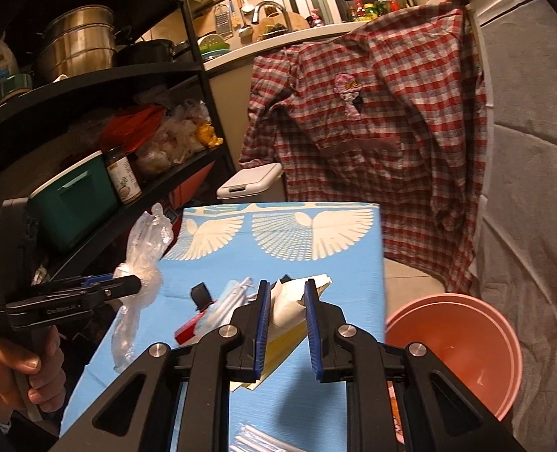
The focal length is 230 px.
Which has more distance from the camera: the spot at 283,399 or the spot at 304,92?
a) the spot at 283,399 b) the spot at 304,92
b
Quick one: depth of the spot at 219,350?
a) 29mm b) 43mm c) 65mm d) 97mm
c
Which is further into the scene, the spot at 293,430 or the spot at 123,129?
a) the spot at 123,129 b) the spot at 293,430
a
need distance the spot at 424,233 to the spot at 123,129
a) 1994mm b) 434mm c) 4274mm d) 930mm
d
